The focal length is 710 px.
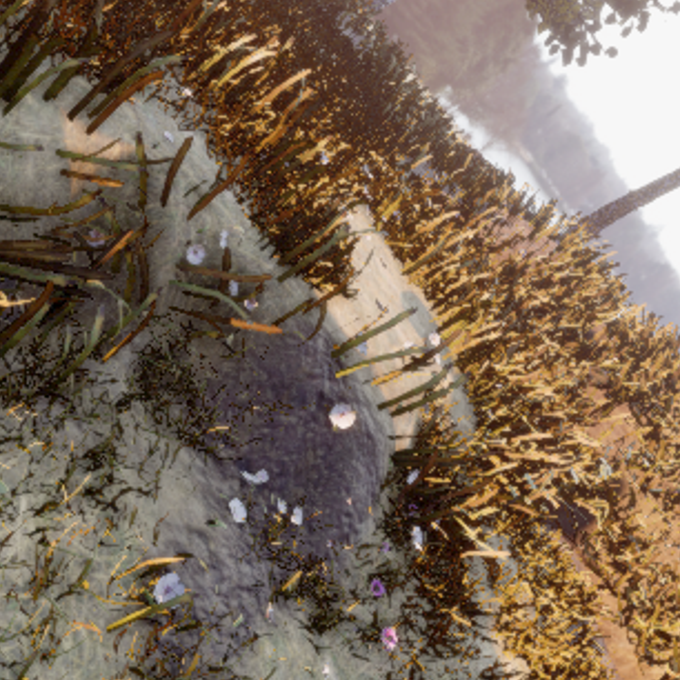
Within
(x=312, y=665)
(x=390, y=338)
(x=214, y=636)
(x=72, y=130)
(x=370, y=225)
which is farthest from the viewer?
(x=370, y=225)

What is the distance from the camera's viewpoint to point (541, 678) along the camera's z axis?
9602mm

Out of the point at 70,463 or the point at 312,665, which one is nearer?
the point at 70,463

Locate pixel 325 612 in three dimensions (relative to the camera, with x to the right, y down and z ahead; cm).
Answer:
(-17, 267, 687)

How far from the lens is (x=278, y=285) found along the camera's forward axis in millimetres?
7959

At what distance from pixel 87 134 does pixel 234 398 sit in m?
3.01

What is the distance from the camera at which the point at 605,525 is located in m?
15.2

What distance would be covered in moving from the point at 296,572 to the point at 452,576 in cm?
276

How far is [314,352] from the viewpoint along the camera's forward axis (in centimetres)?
790

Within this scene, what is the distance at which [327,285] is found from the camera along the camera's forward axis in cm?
855

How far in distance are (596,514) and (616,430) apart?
8.59ft

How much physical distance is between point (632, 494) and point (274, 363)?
33.6ft

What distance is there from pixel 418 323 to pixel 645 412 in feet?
28.0

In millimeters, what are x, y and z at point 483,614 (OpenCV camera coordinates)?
(1673, 3337, 8787)

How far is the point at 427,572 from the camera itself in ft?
29.0

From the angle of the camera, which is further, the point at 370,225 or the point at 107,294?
the point at 370,225

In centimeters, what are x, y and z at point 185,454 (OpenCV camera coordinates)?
(-152, 112, 669)

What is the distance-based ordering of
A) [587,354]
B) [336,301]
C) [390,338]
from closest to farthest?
[336,301] < [390,338] < [587,354]

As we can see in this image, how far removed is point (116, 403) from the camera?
241 inches

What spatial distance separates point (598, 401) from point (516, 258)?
4070mm

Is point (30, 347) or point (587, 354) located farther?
point (587, 354)

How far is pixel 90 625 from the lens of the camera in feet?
14.8

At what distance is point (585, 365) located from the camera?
716 inches
